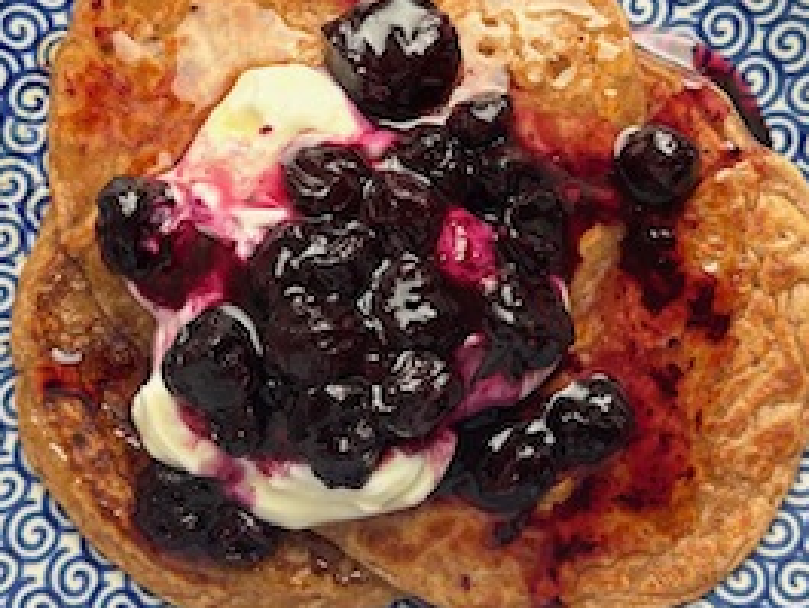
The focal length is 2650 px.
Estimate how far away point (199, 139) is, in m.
0.484
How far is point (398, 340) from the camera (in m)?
0.462
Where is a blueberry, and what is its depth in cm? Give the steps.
Position in the image: (218, 377)
Edges: (203, 310), (239, 453)
Span in the image = sqrt((239 - 203)^2 + (453 - 310)^2) = 147 px
True span: about 2.6 cm
Depth = focal length * true span / span in the image = 2650 * 2.6 / 147 = 46.9 cm
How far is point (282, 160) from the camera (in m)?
0.475
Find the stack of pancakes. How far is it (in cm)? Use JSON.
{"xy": [569, 105], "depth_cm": 48.8}
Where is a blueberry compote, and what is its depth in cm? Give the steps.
Position in the image: (404, 304)
Edges: (160, 371), (703, 175)
Span in the image = sqrt((703 - 160)^2 + (371 - 175)^2) = 577 px
True span: about 10.4 cm
Depth = focal length * true span / span in the image = 2650 * 10.4 / 577 = 47.8 cm
